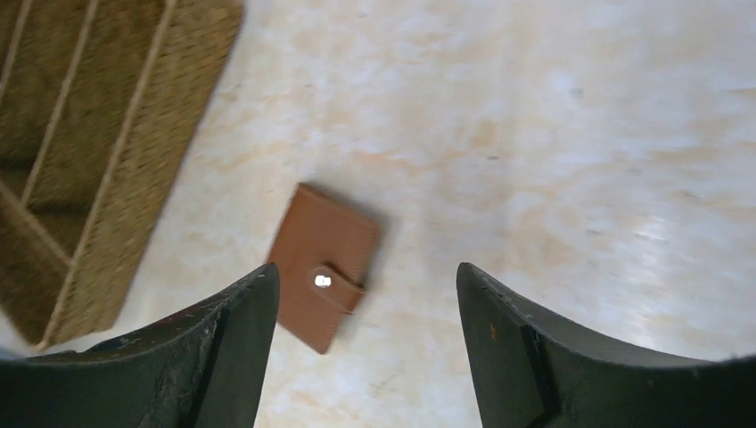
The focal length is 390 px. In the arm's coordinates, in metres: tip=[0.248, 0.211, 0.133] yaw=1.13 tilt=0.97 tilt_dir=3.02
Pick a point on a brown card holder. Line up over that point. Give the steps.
Brown card holder: at (326, 238)
Going straight down, the gripper lands at: (445, 251)
Gap right in the image ≈ -0.080 m
Gap up in the image ≈ 0.008 m
Image right, in the arm's axes = (cos(yaw), sin(yaw)) = (cos(1.13), sin(1.13)) = (0.427, 0.904)
Image up, in the arm's axes = (-sin(yaw), cos(yaw)) = (-0.904, 0.427)
Move = gap right * image right + gap up * image up = -0.080 * (0.427, 0.904) + 0.008 * (-0.904, 0.427) = (-0.041, -0.069) m
New position = tip + move = (0.248, 0.211) + (-0.041, -0.069) = (0.207, 0.142) m
Length of the move = sqrt((-0.041)^2 + (-0.069)^2) = 0.080 m
Lined up before moving (within 0.02 m)? 0.080 >= 0.02, so no
